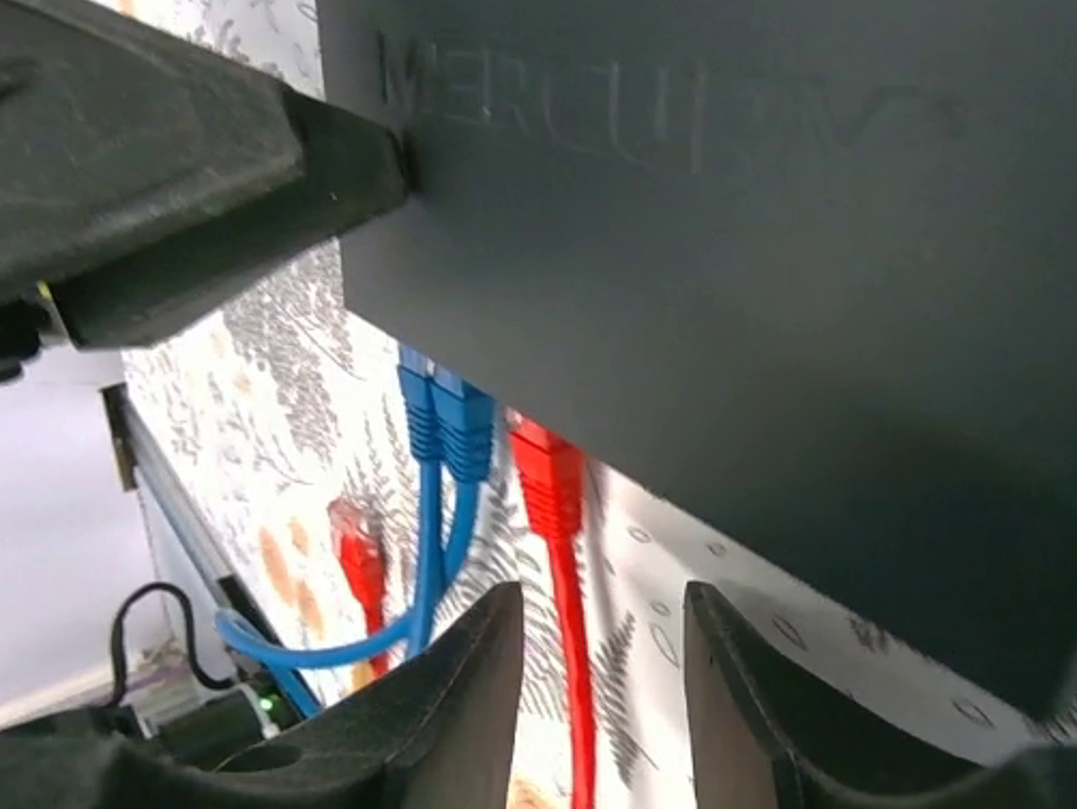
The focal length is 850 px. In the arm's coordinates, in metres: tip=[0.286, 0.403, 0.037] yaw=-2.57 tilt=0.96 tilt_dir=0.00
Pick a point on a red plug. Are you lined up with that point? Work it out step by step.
Red plug: at (546, 475)
Where the gripper would land if it went straight down: (681, 567)
Error right in the picture ≈ -0.022 m
Error up in the picture ≈ 0.015 m
Picture right, in the arm's axes = (cos(yaw), sin(yaw)) = (cos(-2.57), sin(-2.57)) = (-0.841, -0.541)
Picture up, in the arm's axes = (-sin(yaw), cos(yaw)) = (0.541, -0.841)
Move = error right * picture right + error up * picture up = -0.022 * (-0.841, -0.541) + 0.015 * (0.541, -0.841) = (0.027, -0.001) m
New position = tip + move = (0.286, 0.403) + (0.027, -0.001) = (0.313, 0.402) m
Length of the move = sqrt(0.027^2 + (-0.001)^2) = 0.027 m
Lined up (within 0.02 m)? 0.027 >= 0.02, so no
